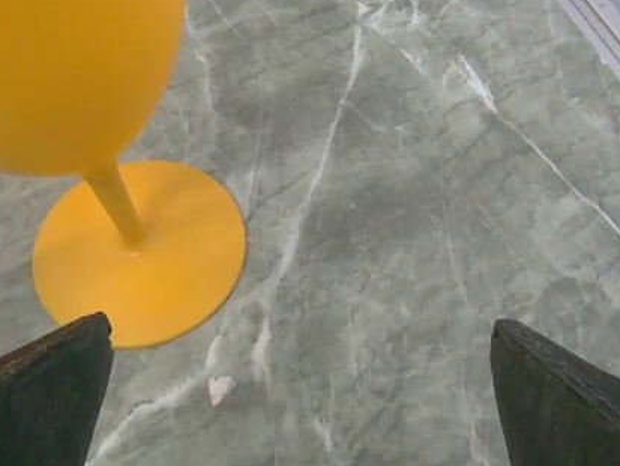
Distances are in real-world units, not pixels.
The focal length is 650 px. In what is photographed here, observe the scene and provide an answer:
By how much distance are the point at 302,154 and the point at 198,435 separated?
11.2cm

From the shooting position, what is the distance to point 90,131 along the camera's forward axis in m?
0.14

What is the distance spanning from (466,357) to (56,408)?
135 mm

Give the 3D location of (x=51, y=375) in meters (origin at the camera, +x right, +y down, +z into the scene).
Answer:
(-0.047, 0.026, 0.119)

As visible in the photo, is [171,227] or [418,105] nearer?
[171,227]

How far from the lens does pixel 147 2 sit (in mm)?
124

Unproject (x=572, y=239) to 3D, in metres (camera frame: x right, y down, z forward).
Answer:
(0.096, 0.002, 0.235)

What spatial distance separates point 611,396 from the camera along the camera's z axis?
95 mm

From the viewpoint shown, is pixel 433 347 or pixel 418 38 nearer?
pixel 433 347

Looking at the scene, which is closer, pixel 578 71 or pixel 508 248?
pixel 508 248

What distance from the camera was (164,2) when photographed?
0.13 metres

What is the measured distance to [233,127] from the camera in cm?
26.0

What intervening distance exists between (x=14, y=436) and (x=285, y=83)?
19.6 cm

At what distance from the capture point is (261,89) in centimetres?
27.1

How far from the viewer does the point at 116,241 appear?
232 mm

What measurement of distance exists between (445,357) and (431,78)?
0.12 metres

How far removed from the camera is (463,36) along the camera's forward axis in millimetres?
285

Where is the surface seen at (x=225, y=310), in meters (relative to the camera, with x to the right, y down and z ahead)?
(-0.028, 0.026, 0.221)

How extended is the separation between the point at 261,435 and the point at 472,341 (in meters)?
0.07

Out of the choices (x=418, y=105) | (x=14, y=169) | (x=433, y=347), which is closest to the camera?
(x=14, y=169)

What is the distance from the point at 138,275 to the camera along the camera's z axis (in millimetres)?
225

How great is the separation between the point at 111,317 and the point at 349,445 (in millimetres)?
89

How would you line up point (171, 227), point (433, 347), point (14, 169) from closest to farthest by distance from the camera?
point (14, 169), point (433, 347), point (171, 227)
